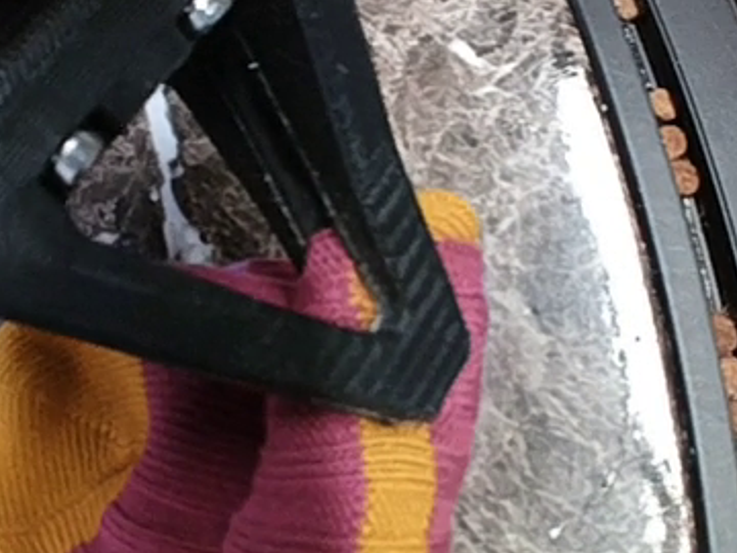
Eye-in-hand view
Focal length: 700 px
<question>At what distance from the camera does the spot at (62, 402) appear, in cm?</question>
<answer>Close to 12.2 centimeters.</answer>
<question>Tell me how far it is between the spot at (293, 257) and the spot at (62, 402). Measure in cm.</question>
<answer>About 5.5 centimeters, straight-line.</answer>
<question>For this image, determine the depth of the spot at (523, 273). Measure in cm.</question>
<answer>Maybe 13.7 centimeters.</answer>
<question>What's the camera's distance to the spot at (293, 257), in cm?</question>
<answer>It's 10.8 centimeters away.</answer>
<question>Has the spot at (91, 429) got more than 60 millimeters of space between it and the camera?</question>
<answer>Yes</answer>
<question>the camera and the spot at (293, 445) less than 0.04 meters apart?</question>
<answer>No</answer>
